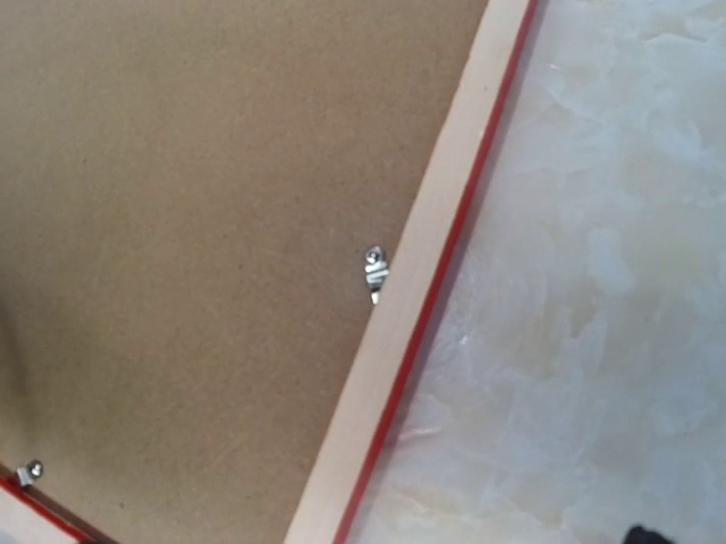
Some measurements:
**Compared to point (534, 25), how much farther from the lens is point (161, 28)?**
Approx. 1.4in.

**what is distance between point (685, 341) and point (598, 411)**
Approx. 1.6in.

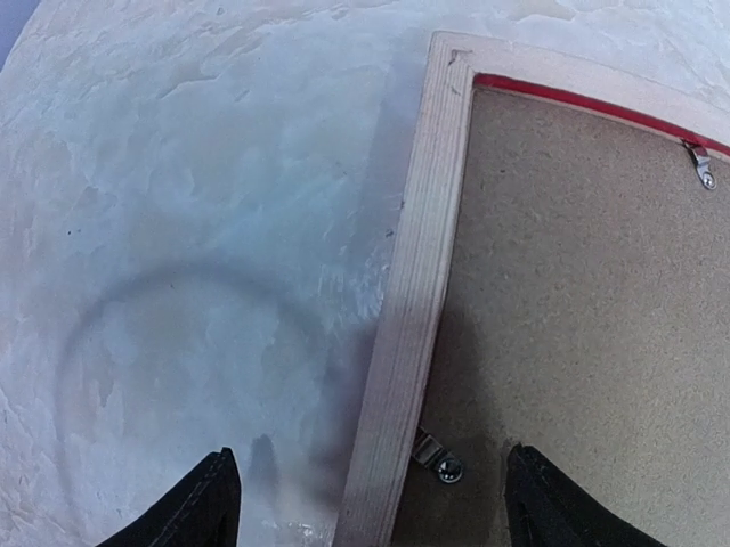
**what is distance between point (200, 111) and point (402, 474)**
Approx. 5.8in.

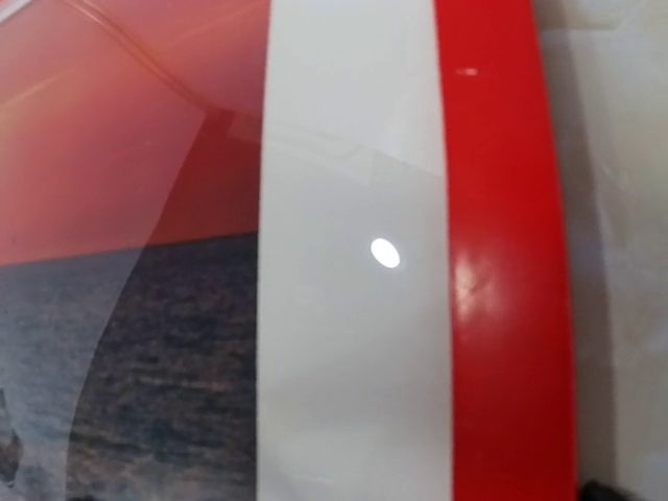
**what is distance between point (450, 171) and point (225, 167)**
Approx. 2.7in.

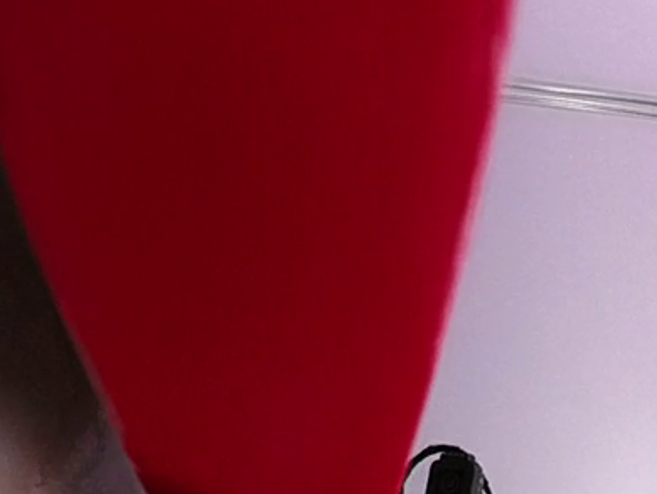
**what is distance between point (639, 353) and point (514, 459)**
Approx. 9.6in.

